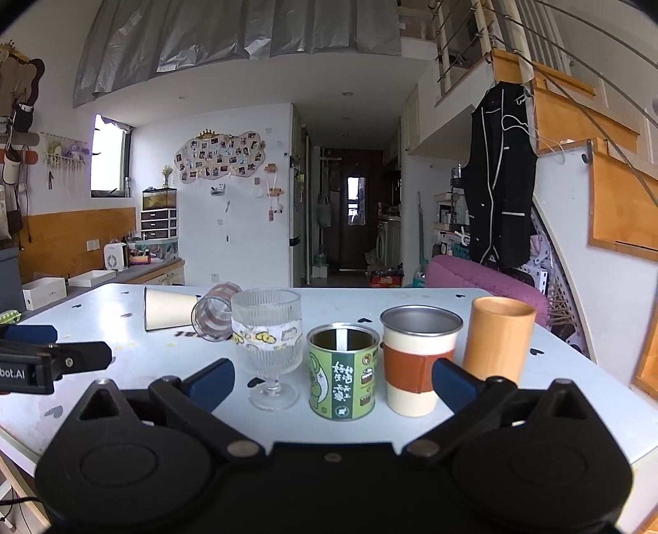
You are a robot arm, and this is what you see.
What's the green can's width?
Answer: 6.2 centimetres
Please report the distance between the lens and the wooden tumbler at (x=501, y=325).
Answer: 24.9 centimetres
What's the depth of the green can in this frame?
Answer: 27.7 centimetres
